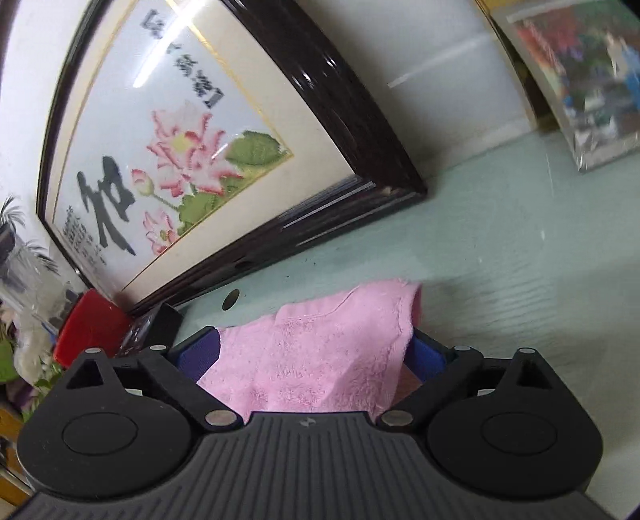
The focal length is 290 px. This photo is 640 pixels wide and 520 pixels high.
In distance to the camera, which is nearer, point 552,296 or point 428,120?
point 552,296

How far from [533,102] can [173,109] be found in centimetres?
36.5

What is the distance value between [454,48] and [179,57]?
27.7cm

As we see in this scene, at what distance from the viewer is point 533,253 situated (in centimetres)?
14.8

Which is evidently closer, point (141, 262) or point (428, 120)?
point (428, 120)

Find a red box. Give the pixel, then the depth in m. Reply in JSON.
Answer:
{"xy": [90, 324], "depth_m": 0.495}

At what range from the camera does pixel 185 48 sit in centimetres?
22.8

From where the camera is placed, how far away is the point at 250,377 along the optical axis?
214 millimetres

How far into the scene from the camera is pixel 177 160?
323 millimetres

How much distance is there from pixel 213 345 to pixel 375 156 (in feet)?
0.646

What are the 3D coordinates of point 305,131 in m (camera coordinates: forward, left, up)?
(0.251, 0.004, 0.118)

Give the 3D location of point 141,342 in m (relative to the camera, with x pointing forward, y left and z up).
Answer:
(0.402, 0.264, -0.125)

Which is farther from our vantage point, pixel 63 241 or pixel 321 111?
pixel 63 241

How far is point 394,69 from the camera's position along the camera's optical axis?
0.792ft

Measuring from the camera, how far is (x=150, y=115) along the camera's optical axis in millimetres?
295

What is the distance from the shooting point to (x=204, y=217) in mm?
364

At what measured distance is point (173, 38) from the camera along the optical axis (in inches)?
8.76

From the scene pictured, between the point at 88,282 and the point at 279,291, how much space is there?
690 millimetres
